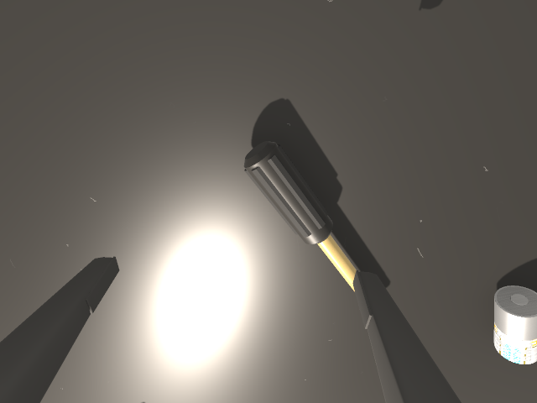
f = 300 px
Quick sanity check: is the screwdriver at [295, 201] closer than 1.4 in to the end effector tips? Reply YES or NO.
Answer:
NO
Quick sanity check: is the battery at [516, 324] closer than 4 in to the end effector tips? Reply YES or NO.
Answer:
NO
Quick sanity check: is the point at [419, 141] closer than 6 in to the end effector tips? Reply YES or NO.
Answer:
YES
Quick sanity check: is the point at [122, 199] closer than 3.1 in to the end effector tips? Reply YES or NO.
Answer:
NO
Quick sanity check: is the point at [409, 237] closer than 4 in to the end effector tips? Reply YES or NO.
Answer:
NO
